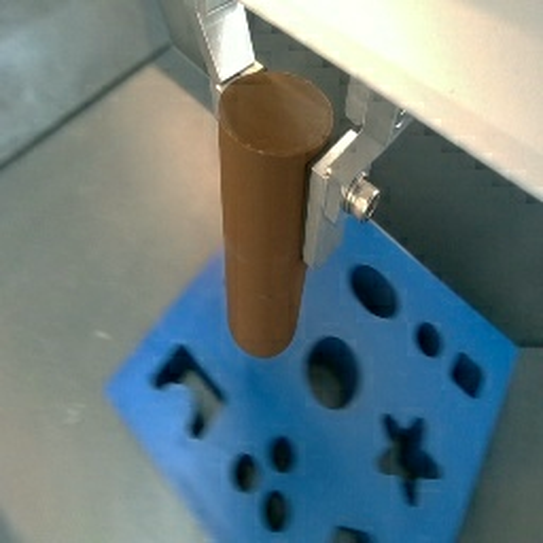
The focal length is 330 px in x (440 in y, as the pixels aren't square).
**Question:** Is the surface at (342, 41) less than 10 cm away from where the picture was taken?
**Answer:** Yes.

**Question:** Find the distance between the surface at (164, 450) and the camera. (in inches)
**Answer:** 8.9

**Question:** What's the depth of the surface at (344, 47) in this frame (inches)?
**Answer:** 3.1

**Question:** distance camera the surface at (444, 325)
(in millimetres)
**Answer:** 268

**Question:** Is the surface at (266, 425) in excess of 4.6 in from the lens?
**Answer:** Yes.

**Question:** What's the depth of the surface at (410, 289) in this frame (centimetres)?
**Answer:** 28.0

